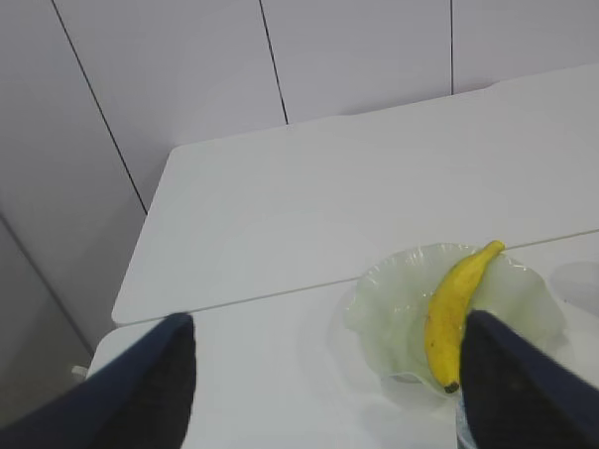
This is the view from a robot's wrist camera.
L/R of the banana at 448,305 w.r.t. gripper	right
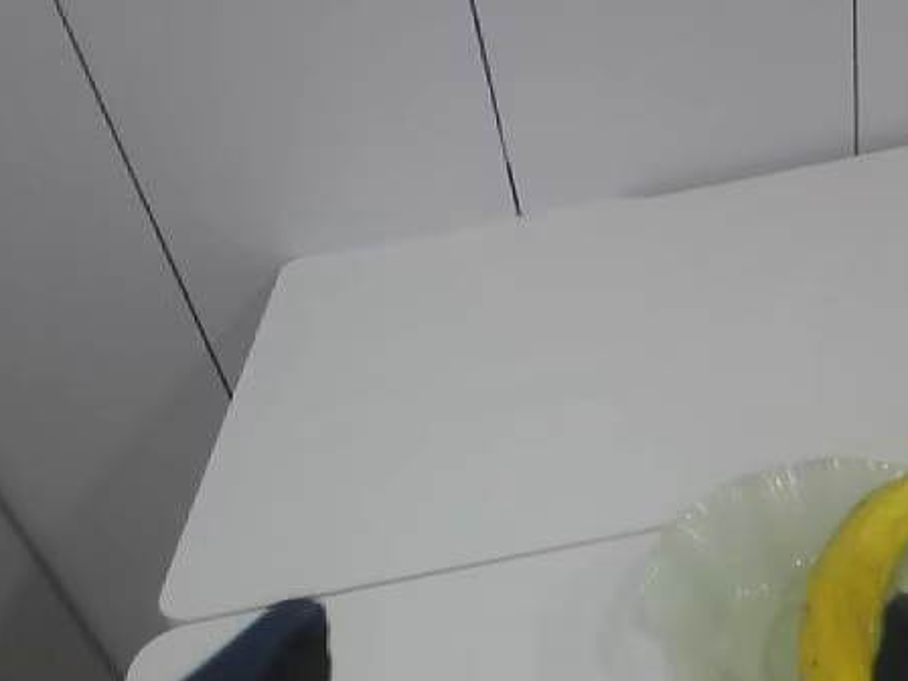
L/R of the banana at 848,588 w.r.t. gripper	right
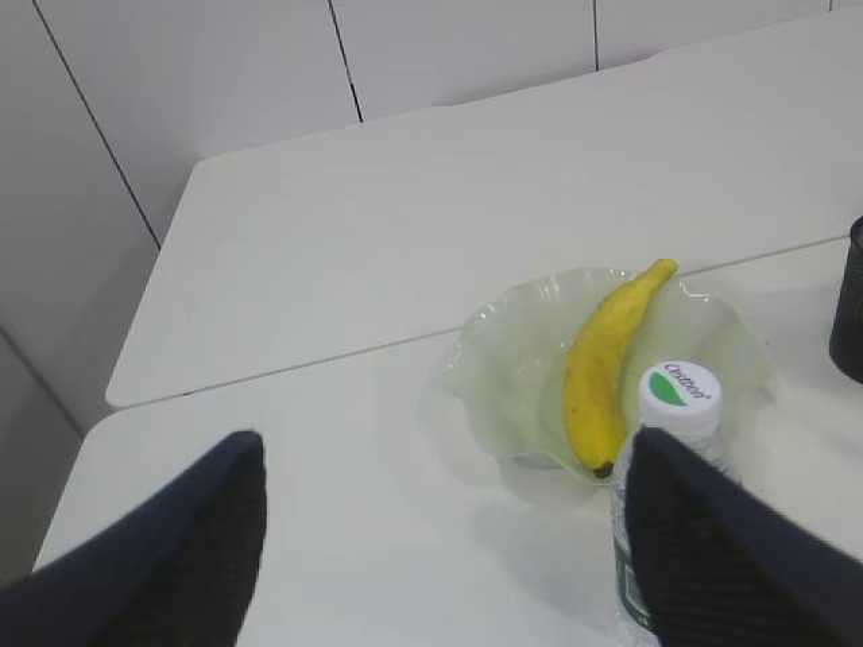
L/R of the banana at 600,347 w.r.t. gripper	right
